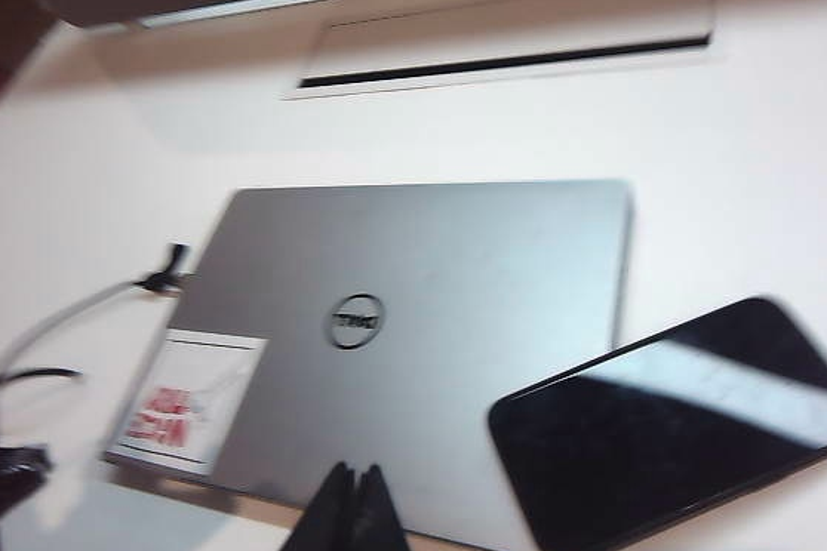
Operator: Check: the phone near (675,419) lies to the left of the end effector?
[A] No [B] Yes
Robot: A
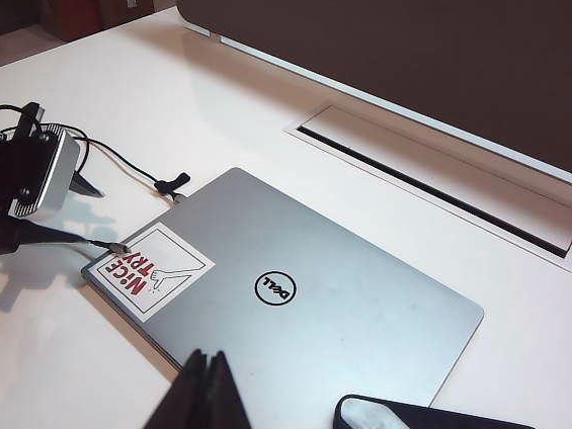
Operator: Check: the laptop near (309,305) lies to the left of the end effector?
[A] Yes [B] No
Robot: B
